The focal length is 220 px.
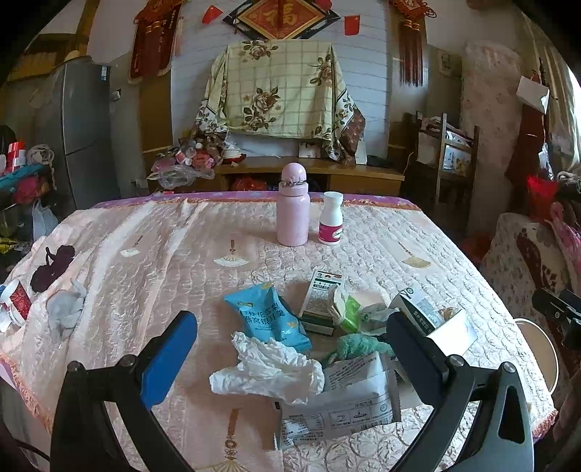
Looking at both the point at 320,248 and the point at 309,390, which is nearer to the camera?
the point at 309,390

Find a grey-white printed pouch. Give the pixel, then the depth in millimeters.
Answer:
(345, 402), 156 millimeters

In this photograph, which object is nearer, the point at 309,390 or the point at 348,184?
the point at 309,390

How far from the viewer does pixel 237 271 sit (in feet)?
1.300

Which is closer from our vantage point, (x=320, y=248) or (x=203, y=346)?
(x=203, y=346)

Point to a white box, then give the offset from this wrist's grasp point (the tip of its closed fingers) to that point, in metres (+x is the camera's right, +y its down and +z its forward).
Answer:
(422, 312), offset (0.159, 0.041, 0.095)

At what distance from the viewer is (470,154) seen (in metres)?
1.096

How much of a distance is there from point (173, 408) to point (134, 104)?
2219 millimetres

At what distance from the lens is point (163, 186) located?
1274mm

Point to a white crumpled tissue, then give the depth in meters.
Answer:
(269, 366), 0.205 meters

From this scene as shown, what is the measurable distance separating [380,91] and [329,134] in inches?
25.66

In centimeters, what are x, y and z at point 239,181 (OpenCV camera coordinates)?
(-35.0, -47.2, 147.6)

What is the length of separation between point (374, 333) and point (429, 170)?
1493 millimetres

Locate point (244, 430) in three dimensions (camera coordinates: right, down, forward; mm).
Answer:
(-47, 186, 169)

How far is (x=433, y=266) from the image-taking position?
41.2cm

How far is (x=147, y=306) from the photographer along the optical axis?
30.7 centimetres

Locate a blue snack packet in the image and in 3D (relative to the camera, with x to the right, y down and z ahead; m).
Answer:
(267, 315), at (-0.030, 0.088, 0.285)

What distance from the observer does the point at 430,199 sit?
1276 millimetres

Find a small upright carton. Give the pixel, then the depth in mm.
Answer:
(320, 298), 303 mm

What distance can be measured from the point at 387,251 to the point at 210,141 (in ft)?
4.565

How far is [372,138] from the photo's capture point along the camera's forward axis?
5.043 ft

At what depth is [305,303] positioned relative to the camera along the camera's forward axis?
295 mm

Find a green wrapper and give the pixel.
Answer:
(349, 312)
